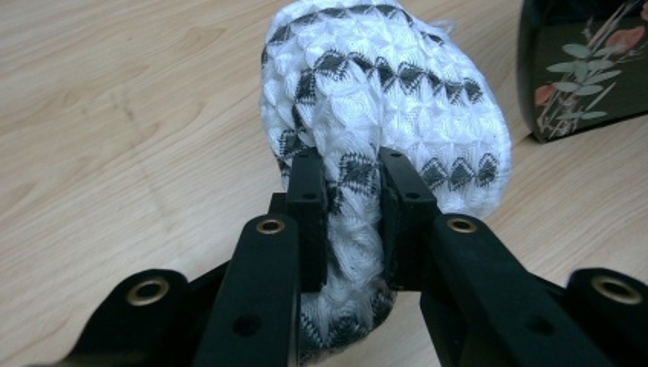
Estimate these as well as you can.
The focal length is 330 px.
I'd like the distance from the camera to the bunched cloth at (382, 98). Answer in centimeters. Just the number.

10.7

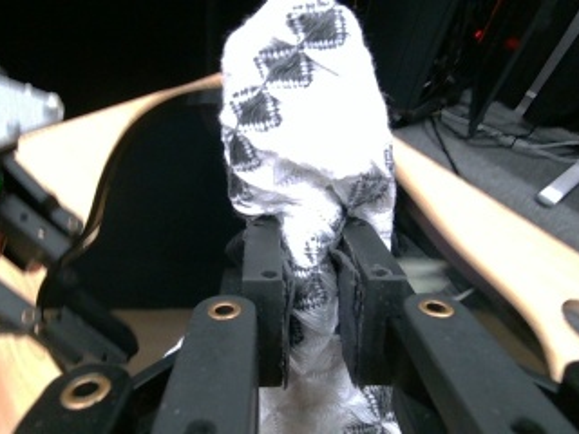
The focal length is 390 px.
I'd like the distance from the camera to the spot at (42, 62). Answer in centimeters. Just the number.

99.9

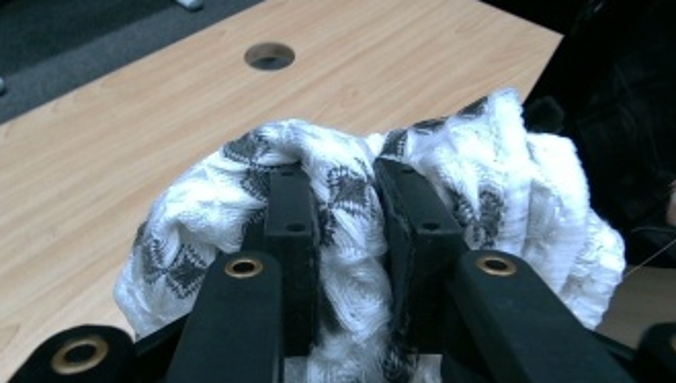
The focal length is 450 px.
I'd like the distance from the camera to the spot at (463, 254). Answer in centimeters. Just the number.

7.9

